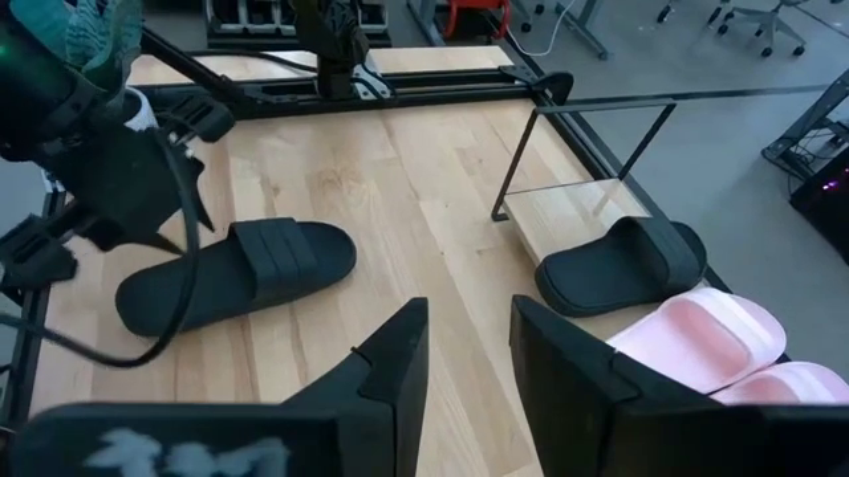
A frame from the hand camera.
To grasp the matte black slide sandal at 641,265, the gripper must open about 9.6cm.
Relative to the camera, the strap at 272,240 sits at a depth of 45.4cm.
The z-distance from the camera to the matte black slide sandal at 641,265 is 47.8cm.
